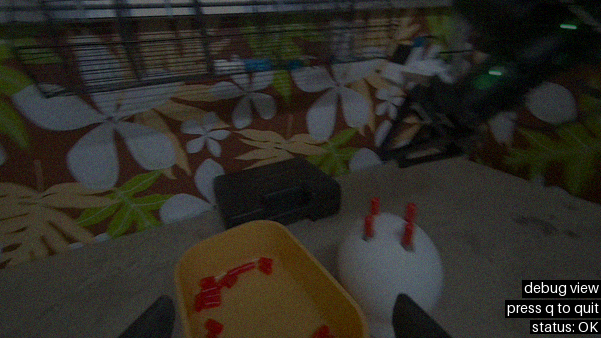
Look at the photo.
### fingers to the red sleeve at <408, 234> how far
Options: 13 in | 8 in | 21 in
8 in

